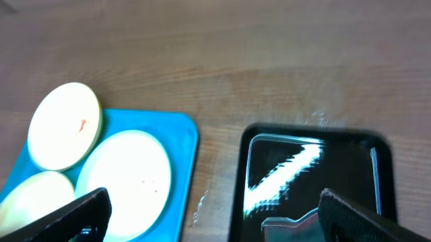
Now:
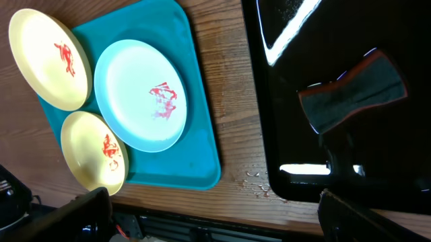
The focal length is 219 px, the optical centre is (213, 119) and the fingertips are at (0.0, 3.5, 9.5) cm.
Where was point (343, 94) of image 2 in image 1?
[301, 235]
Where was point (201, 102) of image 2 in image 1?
[177, 207]
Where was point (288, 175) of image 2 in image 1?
out of view
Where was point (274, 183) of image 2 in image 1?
out of view
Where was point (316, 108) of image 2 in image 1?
[278, 240]
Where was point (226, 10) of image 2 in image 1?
[227, 142]
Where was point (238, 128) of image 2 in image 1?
out of view
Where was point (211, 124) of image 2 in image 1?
[179, 231]
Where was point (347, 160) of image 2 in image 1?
out of view
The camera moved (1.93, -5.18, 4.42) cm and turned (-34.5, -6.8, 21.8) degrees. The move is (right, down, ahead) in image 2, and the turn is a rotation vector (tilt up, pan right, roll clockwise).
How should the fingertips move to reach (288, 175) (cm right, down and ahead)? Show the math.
Same point in image 1: out of view, so can't triangulate
Depth by eye: about 30.7 cm
Right of the camera = (x - centre x) * depth / focal length = (288 - 213) * 30.7 / 219 = 10.5 cm
Down from the camera = (y - centre y) * depth / focal length = (175 - 119) * 30.7 / 219 = 7.9 cm
From the fingertips = (right, down, depth) - fingertips = (10.5, 7.9, 30.7) - (0.0, 3.5, 9.5) = (10.5, 4.4, 21.2) cm
Would the fingertips close on that exact spot? no
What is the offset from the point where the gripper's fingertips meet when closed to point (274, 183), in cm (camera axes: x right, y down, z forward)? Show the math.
Same point in image 1: out of view, so can't triangulate
Depth by eye: about 31.1 cm
Right of the camera = (x - centre x) * depth / focal length = (274 - 213) * 31.1 / 219 = 8.7 cm
Down from the camera = (y - centre y) * depth / focal length = (183 - 119) * 31.1 / 219 = 9.1 cm
From the fingertips = (right, down, depth) - fingertips = (8.7, 9.1, 31.1) - (0.0, 3.5, 9.5) = (8.7, 5.6, 21.6) cm
Would the fingertips close on that exact spot? no
